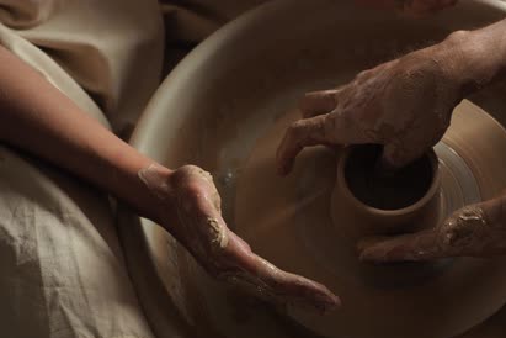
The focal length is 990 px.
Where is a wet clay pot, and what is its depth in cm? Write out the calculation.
Position in the image: (384, 194)
Endpoints: (331, 195), (438, 194)
Apparent span = sqrt((438 - 331)^2 + (195 - 194)^2) = 107 px
Real span: about 8.8 cm
Depth = focal length * real span / apparent span = 990 * 8.8 / 107 = 81.4 cm
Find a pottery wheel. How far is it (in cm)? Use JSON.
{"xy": [398, 286], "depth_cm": 81.5}
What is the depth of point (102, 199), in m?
0.807
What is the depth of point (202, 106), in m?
0.897
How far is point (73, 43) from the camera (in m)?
0.873
